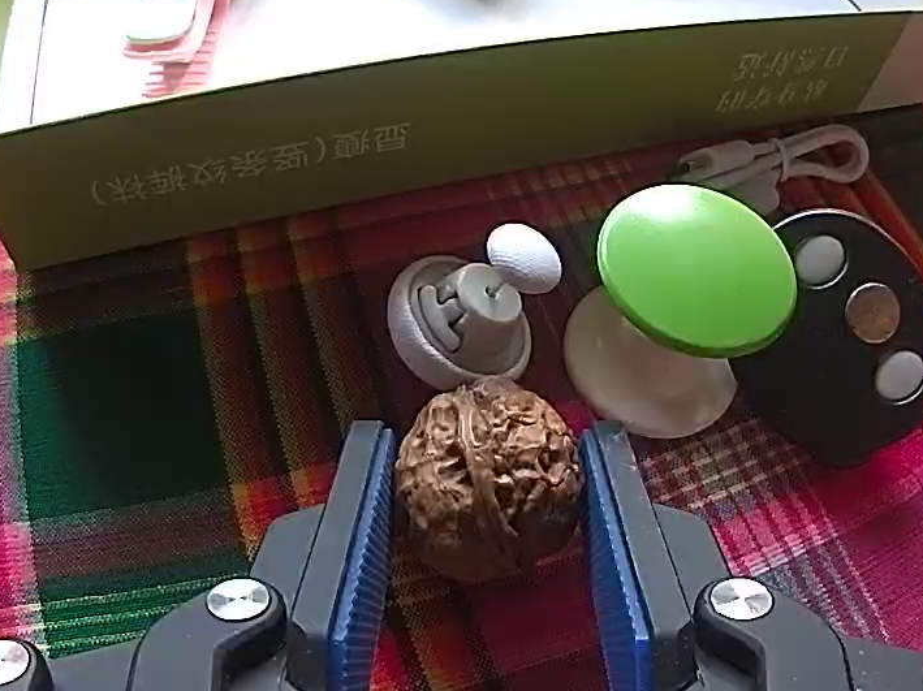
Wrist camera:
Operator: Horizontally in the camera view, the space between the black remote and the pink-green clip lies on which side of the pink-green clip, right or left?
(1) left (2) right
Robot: 2
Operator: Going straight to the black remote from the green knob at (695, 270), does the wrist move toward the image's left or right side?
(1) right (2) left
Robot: 1
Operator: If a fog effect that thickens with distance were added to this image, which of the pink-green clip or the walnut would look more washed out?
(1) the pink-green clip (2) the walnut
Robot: 1
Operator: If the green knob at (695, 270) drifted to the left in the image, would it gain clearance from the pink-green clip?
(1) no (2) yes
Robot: 1
